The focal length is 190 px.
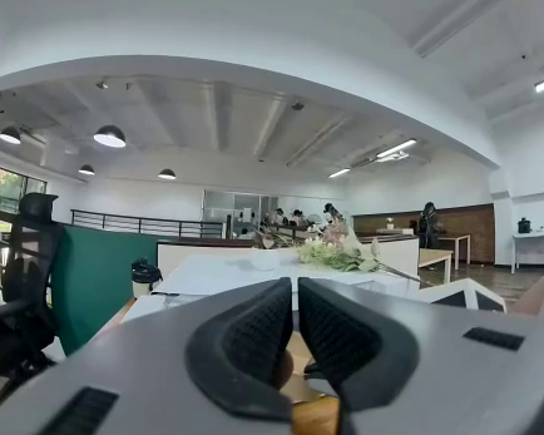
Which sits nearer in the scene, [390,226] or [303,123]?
[390,226]

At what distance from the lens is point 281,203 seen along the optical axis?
5.227m

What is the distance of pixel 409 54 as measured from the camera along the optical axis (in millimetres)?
1468

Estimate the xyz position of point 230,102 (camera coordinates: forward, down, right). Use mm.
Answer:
(3327, -2268, -886)

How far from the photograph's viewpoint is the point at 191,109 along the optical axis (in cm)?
354.4

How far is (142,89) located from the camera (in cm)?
270.1

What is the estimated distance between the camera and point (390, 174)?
191.91 inches

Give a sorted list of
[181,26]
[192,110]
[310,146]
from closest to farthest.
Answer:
[181,26]
[192,110]
[310,146]

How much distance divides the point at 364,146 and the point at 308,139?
1533 millimetres

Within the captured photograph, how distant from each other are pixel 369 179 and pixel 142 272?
6.141 meters

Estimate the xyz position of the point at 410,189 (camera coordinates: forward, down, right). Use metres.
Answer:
(4.414, -0.667, 3.826)

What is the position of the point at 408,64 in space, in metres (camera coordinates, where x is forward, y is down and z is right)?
(1.453, -1.776, 1.597)

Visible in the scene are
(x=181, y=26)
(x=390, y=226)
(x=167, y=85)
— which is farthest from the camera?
(x=167, y=85)

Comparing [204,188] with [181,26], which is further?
[204,188]

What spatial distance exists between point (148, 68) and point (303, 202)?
4.718 meters

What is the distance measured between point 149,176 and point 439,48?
266.12 inches

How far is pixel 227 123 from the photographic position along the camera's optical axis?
13.388ft

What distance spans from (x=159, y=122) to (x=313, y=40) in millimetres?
4143

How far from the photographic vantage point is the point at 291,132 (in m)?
4.219

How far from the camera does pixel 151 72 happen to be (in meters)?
1.040

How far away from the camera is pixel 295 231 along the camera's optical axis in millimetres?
4107

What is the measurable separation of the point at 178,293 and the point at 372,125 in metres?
4.571

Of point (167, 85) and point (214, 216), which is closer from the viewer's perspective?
point (167, 85)
